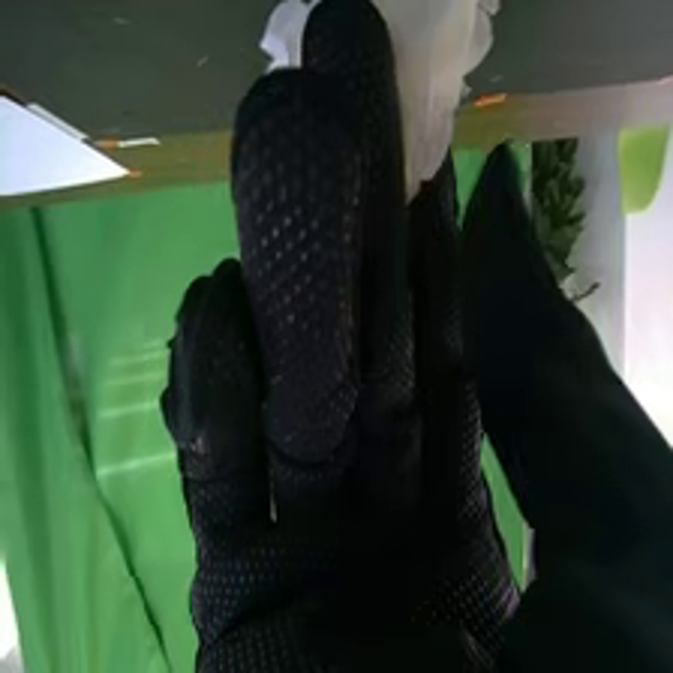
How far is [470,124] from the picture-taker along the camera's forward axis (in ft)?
0.99

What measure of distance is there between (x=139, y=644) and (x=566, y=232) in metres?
3.00

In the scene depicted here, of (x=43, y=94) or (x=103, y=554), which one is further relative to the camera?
(x=103, y=554)

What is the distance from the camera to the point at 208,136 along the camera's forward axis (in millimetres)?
236

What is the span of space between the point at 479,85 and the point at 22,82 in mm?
242

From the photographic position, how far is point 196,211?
1.14 metres

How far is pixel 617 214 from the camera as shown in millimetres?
2339

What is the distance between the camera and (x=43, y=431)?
1144 millimetres

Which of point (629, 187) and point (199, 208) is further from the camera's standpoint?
point (629, 187)

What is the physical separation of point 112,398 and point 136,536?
29.9cm

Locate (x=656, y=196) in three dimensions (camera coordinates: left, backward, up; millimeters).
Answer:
(-2123, -2259, 519)

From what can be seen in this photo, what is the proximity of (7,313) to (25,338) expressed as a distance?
61 mm

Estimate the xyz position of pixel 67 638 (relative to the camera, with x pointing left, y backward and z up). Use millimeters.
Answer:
(973, -1204, -612)

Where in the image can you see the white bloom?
[443,61]

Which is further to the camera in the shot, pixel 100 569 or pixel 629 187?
pixel 629 187

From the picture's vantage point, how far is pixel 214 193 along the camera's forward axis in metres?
1.14

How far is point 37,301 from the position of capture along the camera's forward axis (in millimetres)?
1095

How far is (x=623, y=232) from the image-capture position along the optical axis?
2.31 metres
